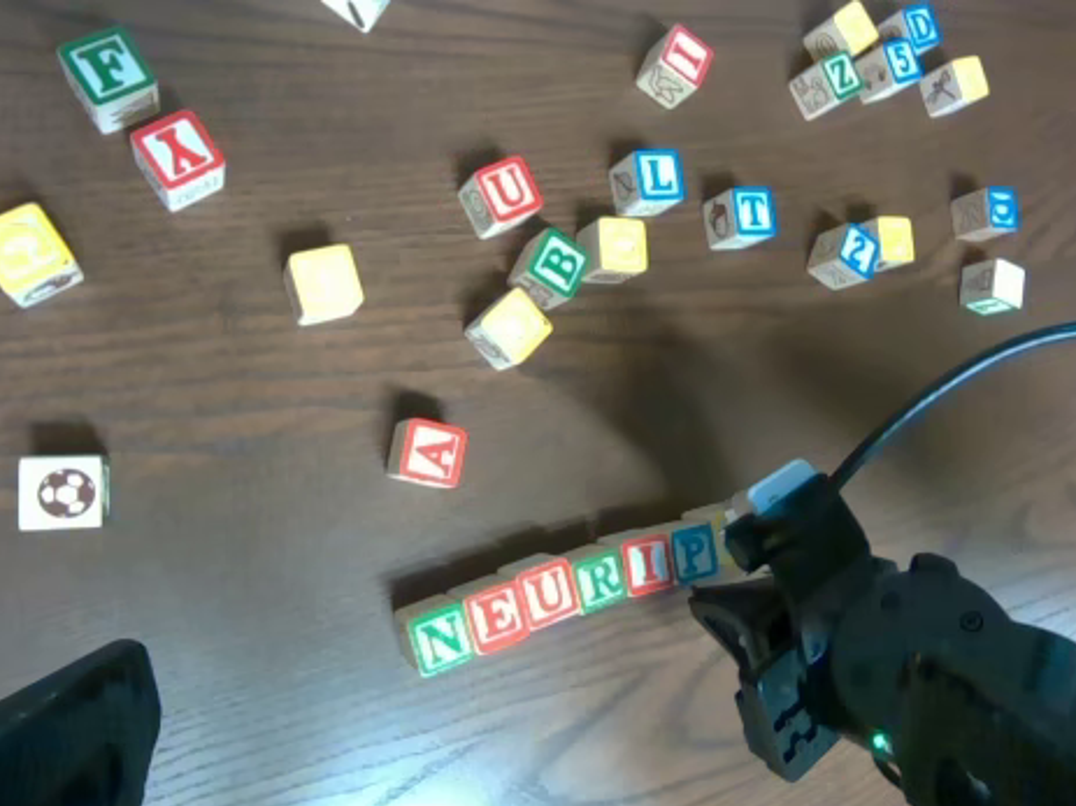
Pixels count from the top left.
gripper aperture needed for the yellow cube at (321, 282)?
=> 0.032 metres
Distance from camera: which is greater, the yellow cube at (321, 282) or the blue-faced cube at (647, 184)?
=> the blue-faced cube
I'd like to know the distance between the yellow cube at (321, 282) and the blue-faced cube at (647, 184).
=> 0.197 metres
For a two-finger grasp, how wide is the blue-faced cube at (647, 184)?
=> 0.042 metres
